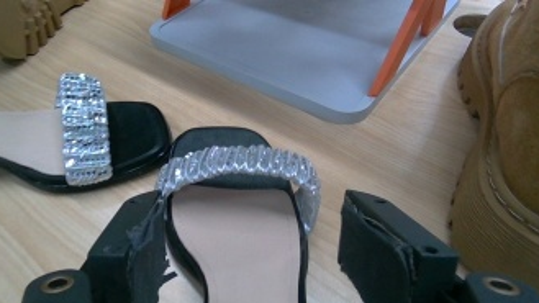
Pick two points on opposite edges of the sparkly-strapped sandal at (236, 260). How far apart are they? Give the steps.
Physical size ≈ 7.9 cm
Opposite edges: (176, 260), (307, 260)
Size in pixels = 307 - 176 = 131 px
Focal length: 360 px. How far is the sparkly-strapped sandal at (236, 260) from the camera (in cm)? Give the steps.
Depth = focal length × physical size / size in pixels = 360 × 7.9 / 131 = 21.7 cm
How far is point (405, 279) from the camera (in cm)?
7.2
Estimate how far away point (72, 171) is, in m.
0.238
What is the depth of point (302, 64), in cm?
31.9
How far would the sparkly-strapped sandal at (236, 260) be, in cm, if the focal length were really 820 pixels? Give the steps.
Depth = focal length × physical size / size in pixels = 820 × 7.9 / 131 = 49.5 cm
